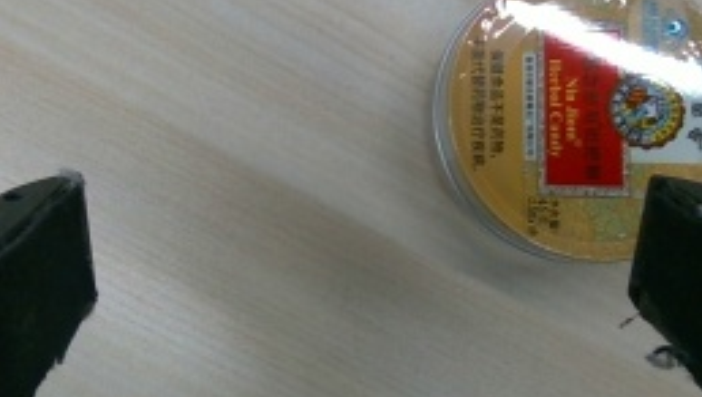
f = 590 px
### What is the distance between the camera and pixel x=161, y=308?
152 mm

### Figure out whether pixel x=673, y=237 or the small round tin at x=589, y=110 is nearer the camera.
Pixel x=673, y=237

### Measure the small round tin at x=589, y=110 to pixel x=333, y=104, straight line.
62 mm

